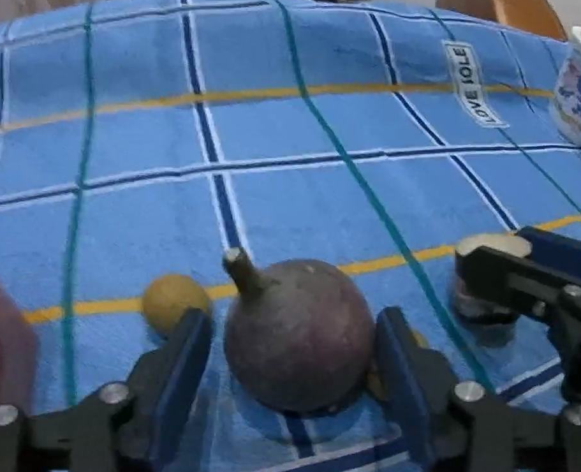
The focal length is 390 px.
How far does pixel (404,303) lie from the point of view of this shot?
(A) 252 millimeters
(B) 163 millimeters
(B)
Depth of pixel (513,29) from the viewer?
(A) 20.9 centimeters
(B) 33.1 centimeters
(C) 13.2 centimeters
(B)
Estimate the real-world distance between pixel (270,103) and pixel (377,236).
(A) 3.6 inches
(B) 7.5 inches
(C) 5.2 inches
(C)
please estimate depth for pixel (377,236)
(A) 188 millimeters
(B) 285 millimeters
(A)
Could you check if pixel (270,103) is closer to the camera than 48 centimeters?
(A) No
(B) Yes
(B)
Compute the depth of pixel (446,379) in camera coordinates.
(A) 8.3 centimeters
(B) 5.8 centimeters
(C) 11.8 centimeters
(A)
